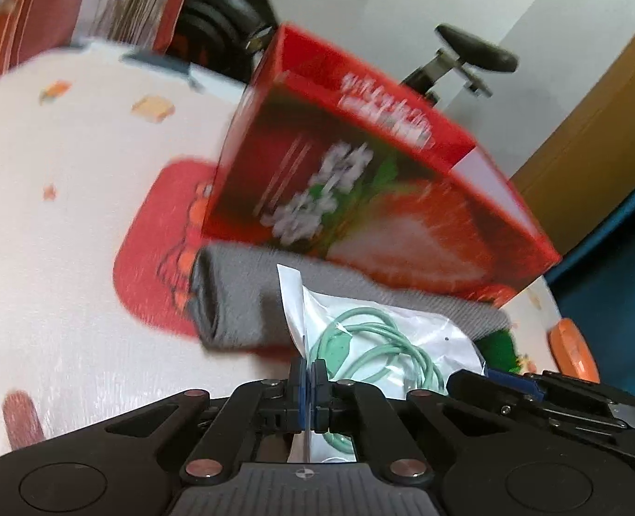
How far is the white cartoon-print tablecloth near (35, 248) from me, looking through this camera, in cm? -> roughly 15.9 cm
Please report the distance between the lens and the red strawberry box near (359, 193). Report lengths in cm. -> roughly 21.9 cm
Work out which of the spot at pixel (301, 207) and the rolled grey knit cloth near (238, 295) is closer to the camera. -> the rolled grey knit cloth near (238, 295)
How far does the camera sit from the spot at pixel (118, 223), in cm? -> roughly 20.6 cm
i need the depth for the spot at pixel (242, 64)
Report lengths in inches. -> roughly 31.1 in
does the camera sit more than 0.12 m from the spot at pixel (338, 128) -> yes
